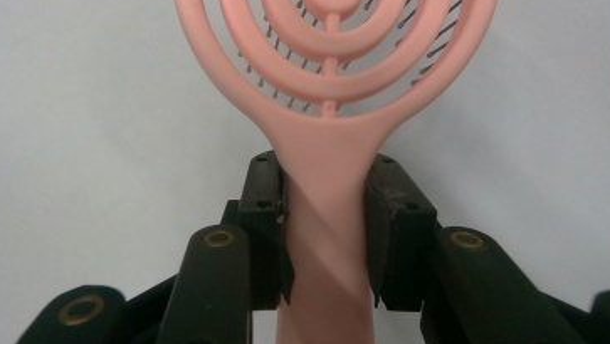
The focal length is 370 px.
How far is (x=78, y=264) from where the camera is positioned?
0.150 meters

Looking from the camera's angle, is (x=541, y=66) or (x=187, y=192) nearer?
(x=187, y=192)

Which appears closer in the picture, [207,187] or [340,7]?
[340,7]

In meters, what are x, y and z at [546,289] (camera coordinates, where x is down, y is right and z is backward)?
(0.049, 0.101, -0.158)

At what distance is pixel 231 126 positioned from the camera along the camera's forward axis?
169mm

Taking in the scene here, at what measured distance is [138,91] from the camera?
172 millimetres

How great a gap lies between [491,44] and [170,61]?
0.530ft

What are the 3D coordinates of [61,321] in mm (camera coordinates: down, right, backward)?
(23, -37, -54)

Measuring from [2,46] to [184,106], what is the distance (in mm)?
101

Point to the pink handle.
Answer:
(325, 239)

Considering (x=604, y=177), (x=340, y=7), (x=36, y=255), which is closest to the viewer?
(x=340, y=7)

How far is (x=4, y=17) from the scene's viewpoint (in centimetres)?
17.8

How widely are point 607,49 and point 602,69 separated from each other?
0.041 feet

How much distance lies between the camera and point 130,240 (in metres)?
0.154

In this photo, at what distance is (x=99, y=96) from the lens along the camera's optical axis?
17.0 centimetres

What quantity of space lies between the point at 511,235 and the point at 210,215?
5.15 inches

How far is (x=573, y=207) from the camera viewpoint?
0.168 metres

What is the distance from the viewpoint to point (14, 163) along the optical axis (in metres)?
0.159
